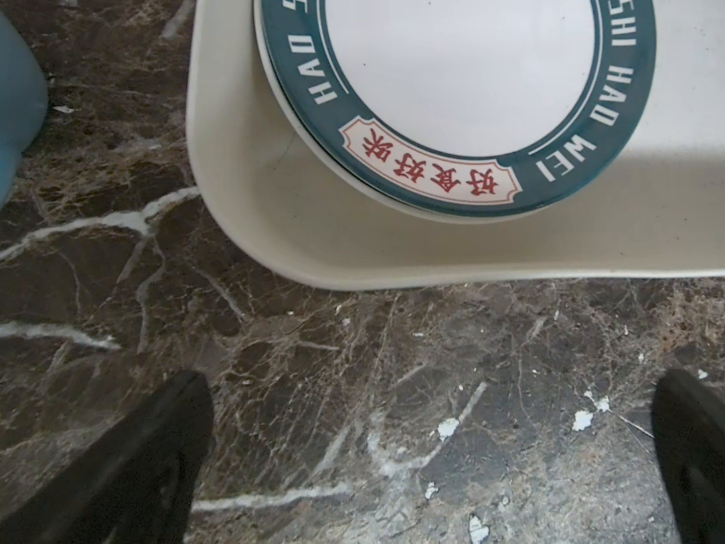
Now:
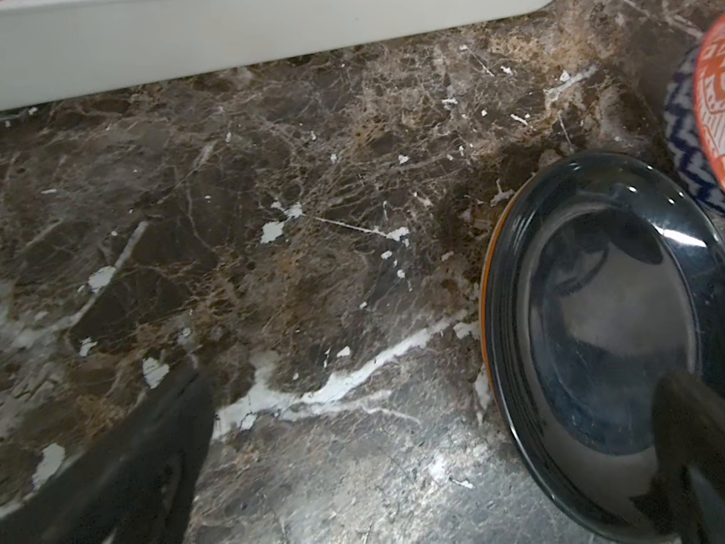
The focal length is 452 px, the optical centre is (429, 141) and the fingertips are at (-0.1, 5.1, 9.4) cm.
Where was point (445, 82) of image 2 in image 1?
out of view
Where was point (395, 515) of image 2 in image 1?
out of view
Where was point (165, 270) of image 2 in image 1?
[495, 434]
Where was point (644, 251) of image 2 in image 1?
out of view
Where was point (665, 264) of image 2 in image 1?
out of view
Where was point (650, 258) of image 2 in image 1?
out of view
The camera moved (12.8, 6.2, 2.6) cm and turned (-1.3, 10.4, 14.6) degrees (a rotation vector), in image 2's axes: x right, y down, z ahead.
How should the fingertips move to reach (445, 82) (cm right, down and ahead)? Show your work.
Match in image 1: out of view, so can't triangulate
Depth by eye ≈ 24.1 cm
Right of the camera ≈ 0.9 cm
Down from the camera ≈ -2.9 cm
Offset = (right, down, depth) - fingertips = (0.9, -2.9, 24.1) - (-0.1, 5.1, 9.4) = (1.0, -8.0, 14.7) cm
Is that point where the fingertips would close? no
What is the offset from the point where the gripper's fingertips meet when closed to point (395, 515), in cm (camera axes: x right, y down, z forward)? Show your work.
Match in image 1: out of view, so can't triangulate
Depth by eye ≈ 18.3 cm
Right of the camera ≈ -1.4 cm
Down from the camera ≈ 14.2 cm
Offset = (right, down, depth) - fingertips = (-1.4, 14.2, 18.3) - (-0.1, 5.1, 9.4) = (-1.3, 9.1, 8.9) cm
Is that point where the fingertips would close? no
